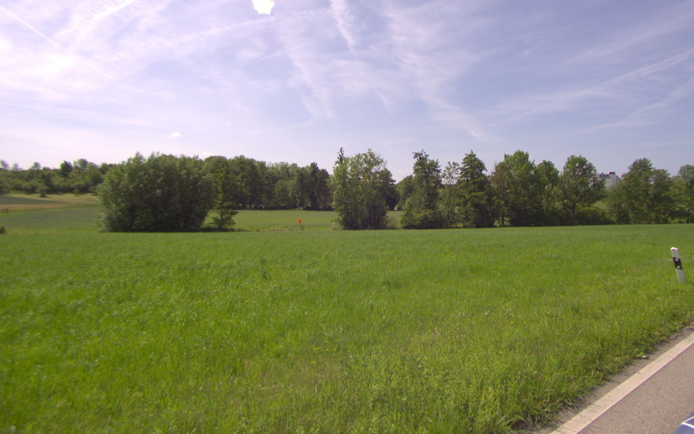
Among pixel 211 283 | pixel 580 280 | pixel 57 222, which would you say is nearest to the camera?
pixel 211 283

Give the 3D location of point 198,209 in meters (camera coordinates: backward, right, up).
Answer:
(-57.82, -20.41, 0.92)

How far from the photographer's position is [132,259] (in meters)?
14.0

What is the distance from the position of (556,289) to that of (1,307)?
9.80m

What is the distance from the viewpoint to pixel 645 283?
25.8 ft

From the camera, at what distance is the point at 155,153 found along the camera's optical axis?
193 feet

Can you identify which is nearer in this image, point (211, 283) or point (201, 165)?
point (211, 283)

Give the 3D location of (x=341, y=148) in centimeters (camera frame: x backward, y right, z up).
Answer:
(-7365, -85, 1166)

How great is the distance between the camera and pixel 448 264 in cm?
1257

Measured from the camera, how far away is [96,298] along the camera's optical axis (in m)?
6.97

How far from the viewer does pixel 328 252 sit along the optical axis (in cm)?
1557

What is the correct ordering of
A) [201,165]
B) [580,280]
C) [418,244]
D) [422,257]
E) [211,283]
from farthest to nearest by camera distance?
[201,165]
[418,244]
[422,257]
[580,280]
[211,283]

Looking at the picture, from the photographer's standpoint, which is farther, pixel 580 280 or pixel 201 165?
pixel 201 165

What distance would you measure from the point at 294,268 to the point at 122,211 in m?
51.8

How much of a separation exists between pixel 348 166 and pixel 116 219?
35.3 meters

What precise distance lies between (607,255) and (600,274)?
21.5 feet

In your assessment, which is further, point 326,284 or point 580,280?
point 580,280

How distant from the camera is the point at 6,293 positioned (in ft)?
24.4

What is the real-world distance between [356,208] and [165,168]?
2863 cm

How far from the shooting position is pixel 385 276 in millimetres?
9118

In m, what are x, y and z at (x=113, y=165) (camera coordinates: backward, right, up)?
(-55.77, -30.74, 6.52)

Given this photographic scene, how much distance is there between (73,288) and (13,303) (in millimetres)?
1232

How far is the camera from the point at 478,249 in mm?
18393
